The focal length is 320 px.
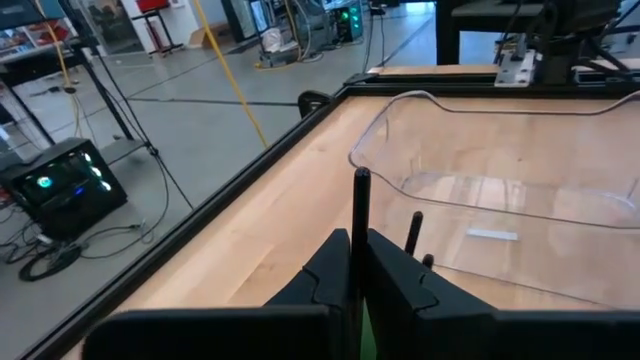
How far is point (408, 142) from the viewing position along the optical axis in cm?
50.2

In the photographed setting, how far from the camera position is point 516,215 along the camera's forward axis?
0.34 metres

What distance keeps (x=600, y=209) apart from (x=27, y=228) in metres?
2.99

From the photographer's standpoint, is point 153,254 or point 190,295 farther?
point 153,254

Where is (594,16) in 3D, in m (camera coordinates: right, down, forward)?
(0.384, -0.236, 0.453)

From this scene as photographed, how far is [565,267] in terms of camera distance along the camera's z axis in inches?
10.95

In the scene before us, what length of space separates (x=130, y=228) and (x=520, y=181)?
2.18 metres

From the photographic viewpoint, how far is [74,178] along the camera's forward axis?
2.04 metres

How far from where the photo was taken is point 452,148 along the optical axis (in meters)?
0.46

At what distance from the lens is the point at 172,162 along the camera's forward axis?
2.61 meters

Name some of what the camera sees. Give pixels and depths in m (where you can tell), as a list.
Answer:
- thin dark brush handle (361,216): 0.094 m
- cup (365,335)

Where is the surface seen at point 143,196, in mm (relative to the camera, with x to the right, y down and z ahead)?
(-1275, 95, 2290)

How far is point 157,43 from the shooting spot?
18.597ft

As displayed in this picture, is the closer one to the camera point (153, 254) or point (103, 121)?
point (153, 254)

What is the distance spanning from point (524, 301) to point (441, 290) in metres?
0.25

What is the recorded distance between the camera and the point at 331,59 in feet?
13.56

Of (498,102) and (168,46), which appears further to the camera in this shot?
(168,46)

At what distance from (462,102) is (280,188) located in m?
0.36
